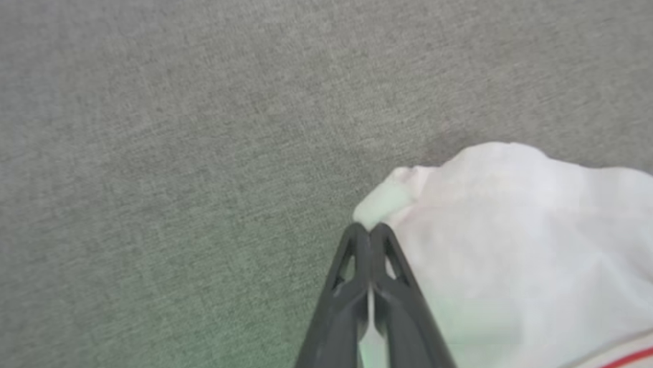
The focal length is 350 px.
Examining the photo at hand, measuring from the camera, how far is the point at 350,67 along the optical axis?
0.148m

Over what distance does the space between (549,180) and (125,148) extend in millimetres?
165

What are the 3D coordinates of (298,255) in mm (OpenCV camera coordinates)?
(-11, 28, 141)

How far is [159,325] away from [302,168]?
0.257 feet

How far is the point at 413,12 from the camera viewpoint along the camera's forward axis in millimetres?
150

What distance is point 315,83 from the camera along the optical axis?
0.148 m

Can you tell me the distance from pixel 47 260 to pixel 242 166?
0.259 feet

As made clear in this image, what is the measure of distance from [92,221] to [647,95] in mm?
245

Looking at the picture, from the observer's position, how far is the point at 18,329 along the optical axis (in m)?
0.138

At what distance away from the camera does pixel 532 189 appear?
0.121 meters

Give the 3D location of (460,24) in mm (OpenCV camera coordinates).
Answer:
(59, -71, 149)

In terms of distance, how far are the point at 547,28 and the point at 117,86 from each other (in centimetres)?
18.7

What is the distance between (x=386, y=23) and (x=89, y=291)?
15.8 cm

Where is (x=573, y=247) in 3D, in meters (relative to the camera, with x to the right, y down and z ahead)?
(0.089, 0.023, 0.117)

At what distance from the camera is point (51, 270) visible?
141 mm

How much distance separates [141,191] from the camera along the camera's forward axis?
146 millimetres

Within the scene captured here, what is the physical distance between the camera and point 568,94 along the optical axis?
14.4 cm

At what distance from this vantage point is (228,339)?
13.7 cm
